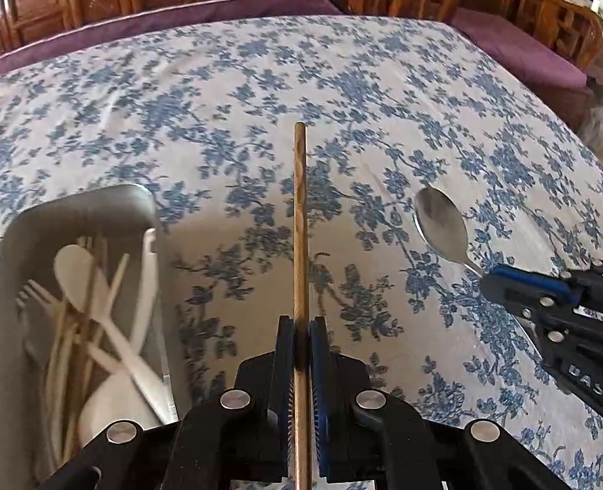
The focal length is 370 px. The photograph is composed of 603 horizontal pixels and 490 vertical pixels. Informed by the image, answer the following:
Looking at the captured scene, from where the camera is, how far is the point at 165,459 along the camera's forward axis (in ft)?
0.23

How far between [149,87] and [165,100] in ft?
0.16

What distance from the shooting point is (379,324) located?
23.7cm

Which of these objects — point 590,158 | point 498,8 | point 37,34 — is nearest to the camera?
point 590,158

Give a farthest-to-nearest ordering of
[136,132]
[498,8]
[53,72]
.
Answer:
[498,8]
[53,72]
[136,132]

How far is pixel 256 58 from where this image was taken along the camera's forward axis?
46.1 centimetres

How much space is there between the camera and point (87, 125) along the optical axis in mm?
360

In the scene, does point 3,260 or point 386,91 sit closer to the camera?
point 3,260

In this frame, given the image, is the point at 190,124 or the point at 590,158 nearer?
the point at 190,124

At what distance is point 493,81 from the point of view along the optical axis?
482 millimetres

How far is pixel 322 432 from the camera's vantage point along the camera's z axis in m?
0.07

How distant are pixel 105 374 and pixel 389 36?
62.6 cm

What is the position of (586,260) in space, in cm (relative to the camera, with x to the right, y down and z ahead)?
(27.7, 1.7, 27.7)

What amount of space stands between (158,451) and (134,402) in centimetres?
12.2

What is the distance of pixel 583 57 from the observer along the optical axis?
0.89 metres

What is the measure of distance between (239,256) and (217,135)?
0.489ft

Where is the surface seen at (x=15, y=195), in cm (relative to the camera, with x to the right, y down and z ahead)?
(-29.5, -4.9, 29.1)

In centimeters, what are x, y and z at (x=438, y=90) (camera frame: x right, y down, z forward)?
(18.5, -20.7, 43.7)

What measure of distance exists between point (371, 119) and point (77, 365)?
358mm

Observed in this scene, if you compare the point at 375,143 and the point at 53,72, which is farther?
the point at 53,72

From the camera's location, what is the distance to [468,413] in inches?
7.85

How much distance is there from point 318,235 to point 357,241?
0.03 meters

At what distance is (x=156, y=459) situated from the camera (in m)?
0.07
